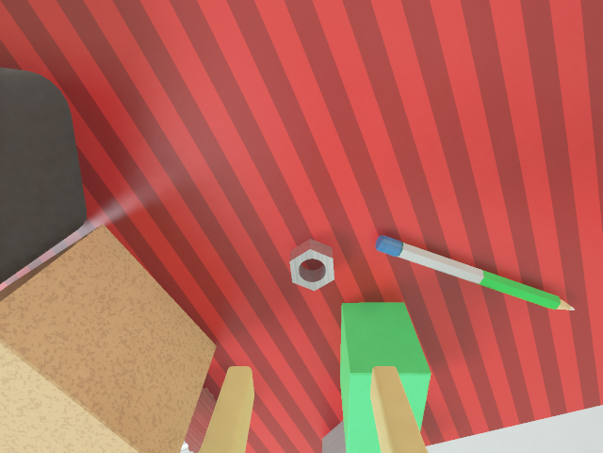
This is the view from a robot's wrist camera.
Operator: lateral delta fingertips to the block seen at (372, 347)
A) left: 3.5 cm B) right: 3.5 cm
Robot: B
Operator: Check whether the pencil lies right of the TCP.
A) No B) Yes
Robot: B
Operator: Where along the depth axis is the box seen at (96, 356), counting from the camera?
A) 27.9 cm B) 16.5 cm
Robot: B
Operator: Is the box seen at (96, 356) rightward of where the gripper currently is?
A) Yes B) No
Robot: B
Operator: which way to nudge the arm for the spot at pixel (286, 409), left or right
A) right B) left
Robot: B
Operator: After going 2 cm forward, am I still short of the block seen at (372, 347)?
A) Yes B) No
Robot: A
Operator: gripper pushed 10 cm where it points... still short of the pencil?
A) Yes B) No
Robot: B
